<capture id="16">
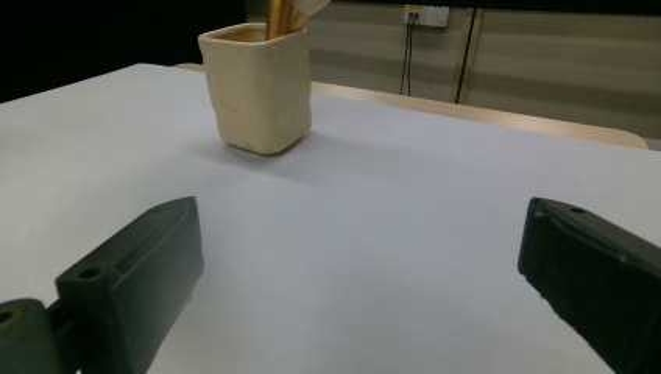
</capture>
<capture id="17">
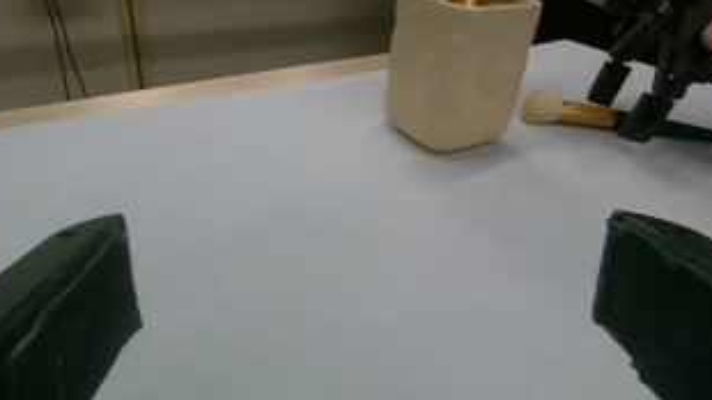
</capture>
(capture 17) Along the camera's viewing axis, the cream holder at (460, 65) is thirteen inches out.
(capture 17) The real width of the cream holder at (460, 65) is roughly four inches.
